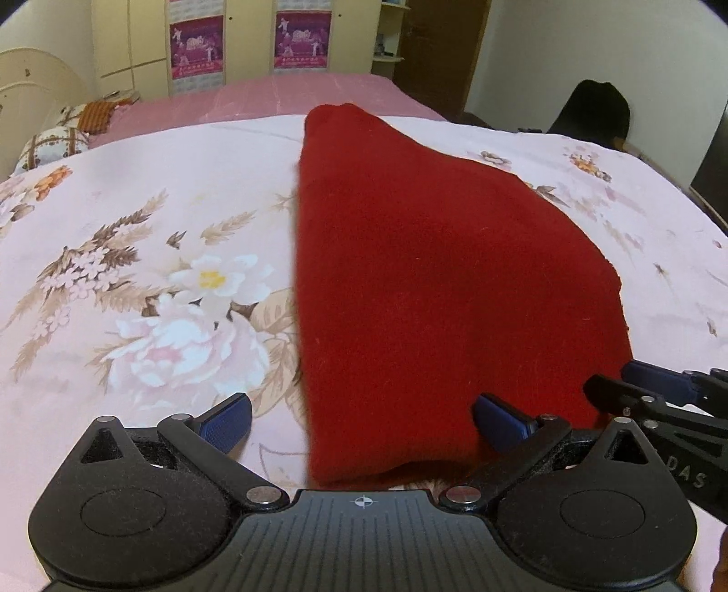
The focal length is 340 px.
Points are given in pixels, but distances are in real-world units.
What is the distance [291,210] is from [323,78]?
167.2 centimetres

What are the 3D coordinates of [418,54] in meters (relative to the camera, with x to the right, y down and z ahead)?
(0.499, -2.363, 2.385)

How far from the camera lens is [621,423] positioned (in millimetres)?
78

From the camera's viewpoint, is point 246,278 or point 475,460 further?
point 246,278

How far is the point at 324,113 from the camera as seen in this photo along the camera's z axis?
270 millimetres

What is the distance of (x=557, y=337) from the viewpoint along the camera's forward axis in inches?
6.64

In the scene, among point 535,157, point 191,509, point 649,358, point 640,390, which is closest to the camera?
point 191,509

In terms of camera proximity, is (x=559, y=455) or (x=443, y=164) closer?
(x=559, y=455)

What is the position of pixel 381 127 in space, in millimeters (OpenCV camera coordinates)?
(15, -164, 264)

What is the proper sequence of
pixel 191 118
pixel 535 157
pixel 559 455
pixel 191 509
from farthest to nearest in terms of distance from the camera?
pixel 191 118 > pixel 535 157 > pixel 559 455 > pixel 191 509

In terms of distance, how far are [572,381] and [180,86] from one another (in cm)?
271.4

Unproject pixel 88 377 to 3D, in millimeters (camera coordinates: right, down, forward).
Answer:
(-160, 36, 147)

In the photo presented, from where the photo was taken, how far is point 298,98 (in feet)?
3.83

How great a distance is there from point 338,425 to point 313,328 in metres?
0.04

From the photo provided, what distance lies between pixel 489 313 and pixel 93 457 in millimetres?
177

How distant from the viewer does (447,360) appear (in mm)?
147

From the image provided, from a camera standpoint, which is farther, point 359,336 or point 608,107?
point 608,107

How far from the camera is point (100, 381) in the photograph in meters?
0.15

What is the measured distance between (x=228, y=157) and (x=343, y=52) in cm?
238.8

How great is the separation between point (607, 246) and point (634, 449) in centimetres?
32.9

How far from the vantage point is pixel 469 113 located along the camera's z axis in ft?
9.93

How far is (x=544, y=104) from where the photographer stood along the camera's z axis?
2.08 m

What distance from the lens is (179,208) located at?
26.0cm
